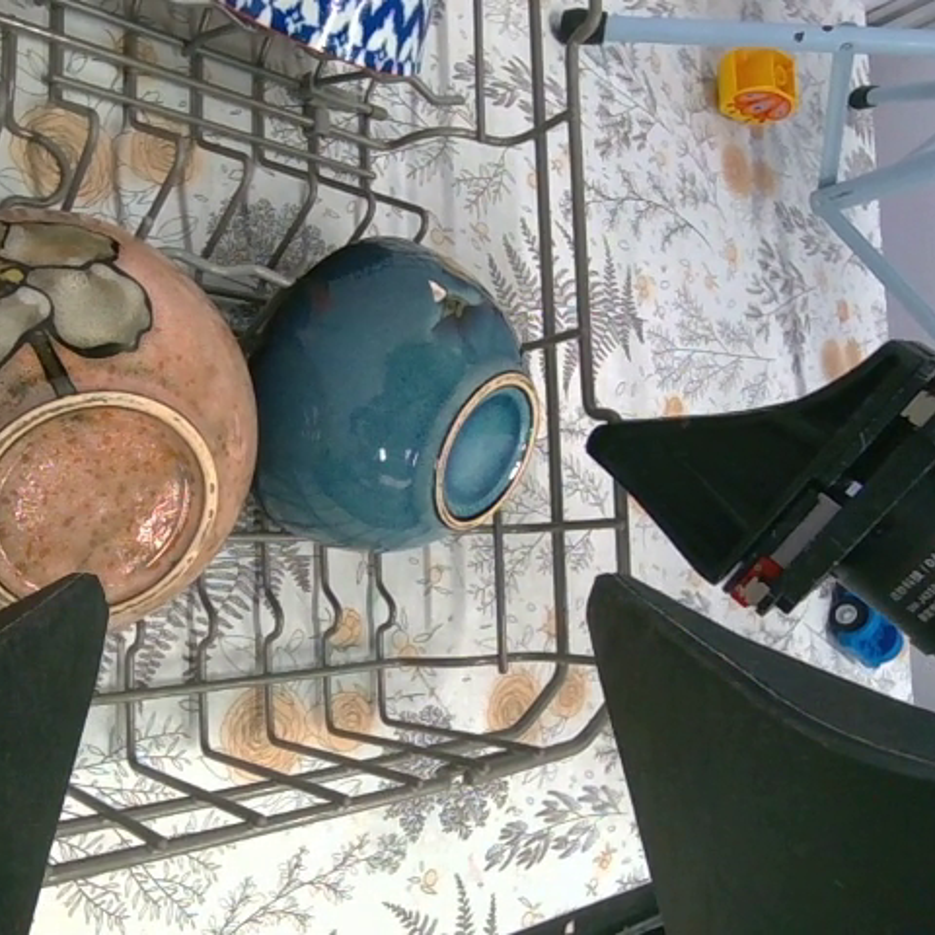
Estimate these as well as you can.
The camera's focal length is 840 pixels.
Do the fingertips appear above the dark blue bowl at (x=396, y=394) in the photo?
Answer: No.
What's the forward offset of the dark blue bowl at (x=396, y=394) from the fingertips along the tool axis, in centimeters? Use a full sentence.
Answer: Depth-wise, along the approach, the dark blue bowl at (x=396, y=394) lies in front of the fingers by 11.4 cm.
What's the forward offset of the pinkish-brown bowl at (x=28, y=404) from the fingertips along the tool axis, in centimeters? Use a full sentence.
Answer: Depth-wise, along the approach, the pinkish-brown bowl at (x=28, y=404) lies in front of the fingers by 5.6 cm.
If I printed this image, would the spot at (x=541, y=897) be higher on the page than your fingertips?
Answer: No.
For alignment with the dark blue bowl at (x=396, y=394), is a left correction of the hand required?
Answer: no
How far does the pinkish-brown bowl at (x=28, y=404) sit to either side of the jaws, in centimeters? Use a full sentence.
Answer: Seen from the wrist camera, the pinkish-brown bowl at (x=28, y=404) is offset from the fingertips by 7.6 cm to the left.
